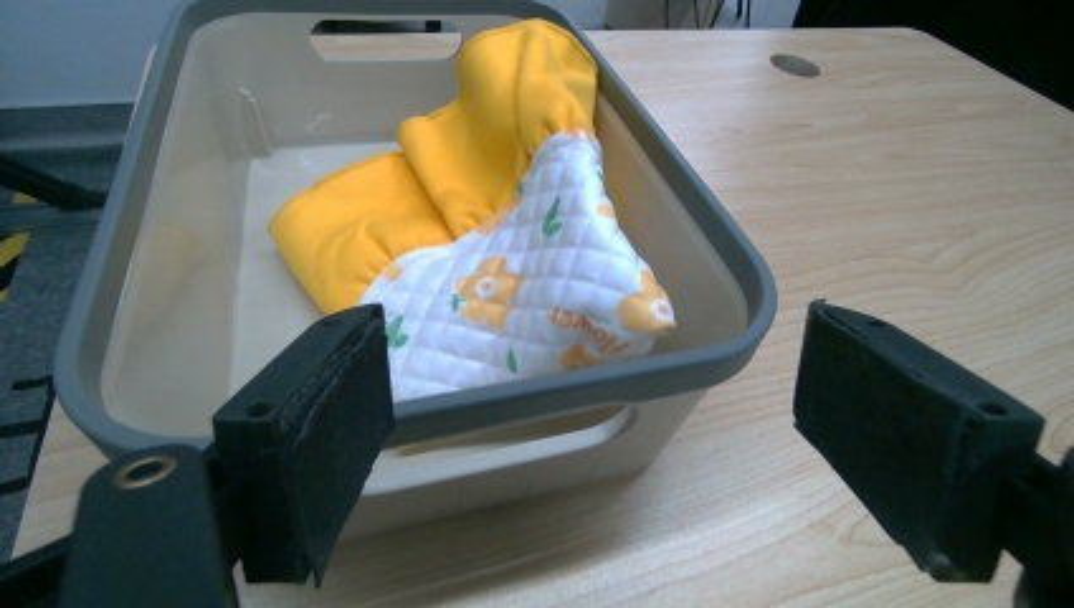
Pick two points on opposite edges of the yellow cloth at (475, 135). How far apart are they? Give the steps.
Real span ≈ 16.6 cm
Opposite edges: (305, 287), (578, 45)
Apparent span = sqrt((578 - 305)^2 + (287 - 45)^2) = 365 px
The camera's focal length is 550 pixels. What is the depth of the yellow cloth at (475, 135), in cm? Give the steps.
Distance from the camera = focal length * real span / apparent span = 550 * 16.6 / 365 = 25.0 cm
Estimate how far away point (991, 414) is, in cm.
6.4
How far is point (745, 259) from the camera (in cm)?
18.1
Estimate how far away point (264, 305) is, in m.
0.253
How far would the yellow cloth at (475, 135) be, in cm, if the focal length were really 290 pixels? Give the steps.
Distance from the camera = focal length * real span / apparent span = 290 * 16.6 / 365 = 13.2 cm
